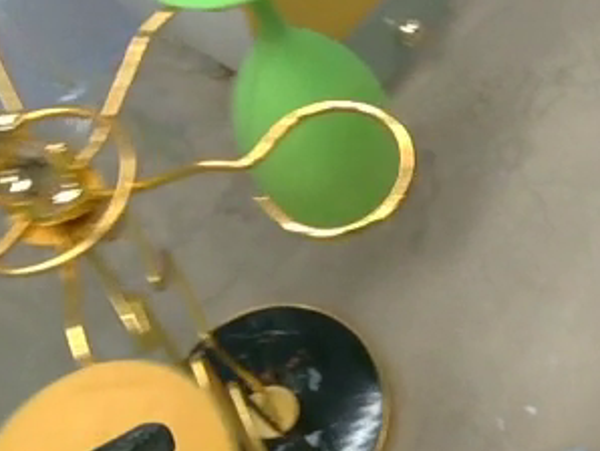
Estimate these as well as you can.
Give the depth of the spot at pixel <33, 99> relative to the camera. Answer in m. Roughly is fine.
0.72 metres, roughly.
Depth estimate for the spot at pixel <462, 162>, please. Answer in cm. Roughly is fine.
Around 59 centimetres.
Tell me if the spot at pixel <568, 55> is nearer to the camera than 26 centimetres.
No
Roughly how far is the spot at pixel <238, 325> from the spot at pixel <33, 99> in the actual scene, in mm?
Just about 298 millimetres.
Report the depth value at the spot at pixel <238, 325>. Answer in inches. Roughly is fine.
22 inches from the camera.
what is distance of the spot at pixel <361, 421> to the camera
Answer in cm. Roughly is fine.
Close to 49 centimetres.
